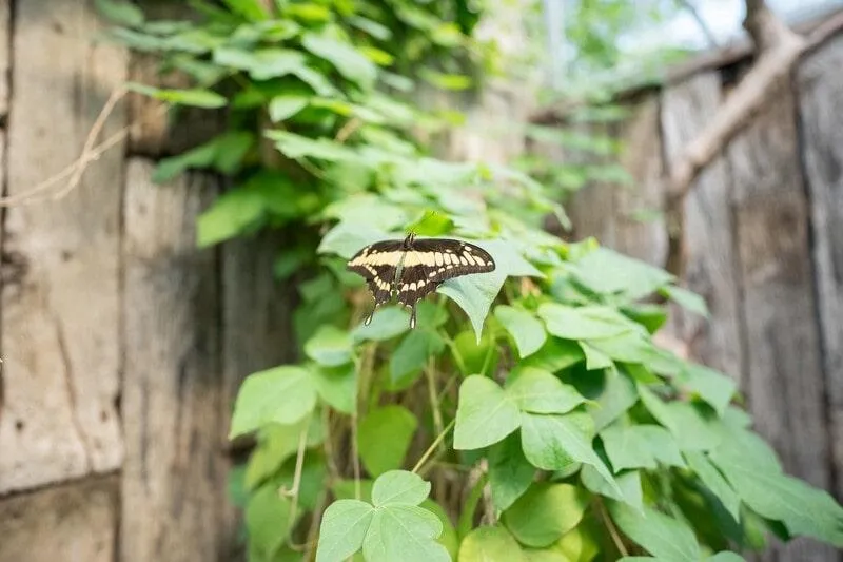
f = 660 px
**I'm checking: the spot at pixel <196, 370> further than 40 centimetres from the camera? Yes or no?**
Yes

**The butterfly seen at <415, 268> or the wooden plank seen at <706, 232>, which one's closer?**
The butterfly

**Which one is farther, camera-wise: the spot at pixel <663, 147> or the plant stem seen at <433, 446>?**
The spot at pixel <663, 147>

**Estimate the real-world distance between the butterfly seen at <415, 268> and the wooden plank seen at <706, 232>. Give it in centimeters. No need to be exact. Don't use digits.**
Seventy centimetres

